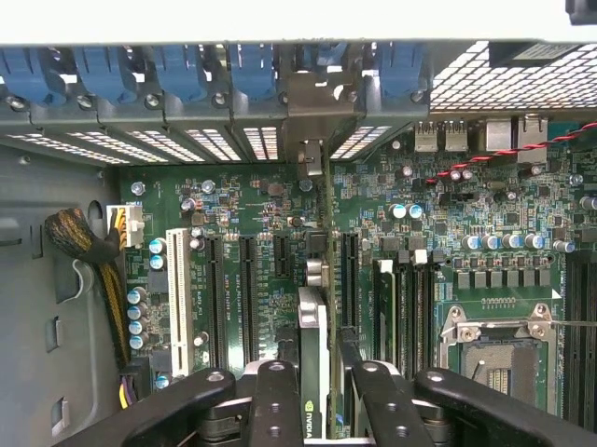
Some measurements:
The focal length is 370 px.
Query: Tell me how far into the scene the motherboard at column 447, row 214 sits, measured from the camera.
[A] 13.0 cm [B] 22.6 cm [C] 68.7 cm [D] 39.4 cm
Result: B
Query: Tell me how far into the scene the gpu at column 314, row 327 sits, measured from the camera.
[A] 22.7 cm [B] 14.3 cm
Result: B
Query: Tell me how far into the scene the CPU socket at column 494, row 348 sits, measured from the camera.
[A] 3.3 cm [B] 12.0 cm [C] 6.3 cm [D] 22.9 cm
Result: D
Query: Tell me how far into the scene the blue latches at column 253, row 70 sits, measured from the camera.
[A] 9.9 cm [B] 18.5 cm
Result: A
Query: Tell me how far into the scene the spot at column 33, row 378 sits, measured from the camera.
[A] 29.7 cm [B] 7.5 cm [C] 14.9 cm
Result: C
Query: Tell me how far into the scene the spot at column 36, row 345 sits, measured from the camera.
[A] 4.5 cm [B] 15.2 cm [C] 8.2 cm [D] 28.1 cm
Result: B
